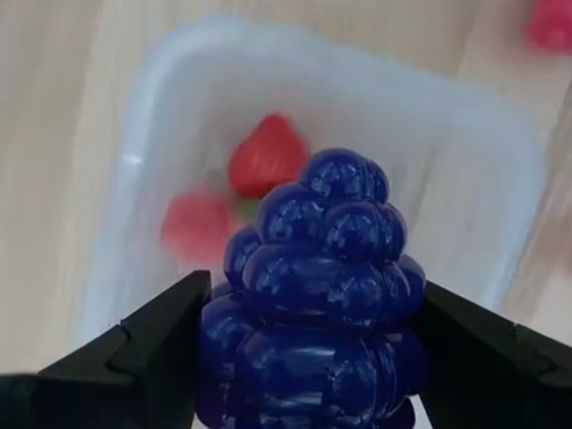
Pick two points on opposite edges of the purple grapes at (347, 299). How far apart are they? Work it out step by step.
True span ≈ 4.3 cm
Edge pixels: (211, 299), (421, 299)
Apparent span = 421 − 211 = 210 px
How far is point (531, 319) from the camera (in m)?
0.189
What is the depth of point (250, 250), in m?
0.088
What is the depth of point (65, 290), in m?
0.176
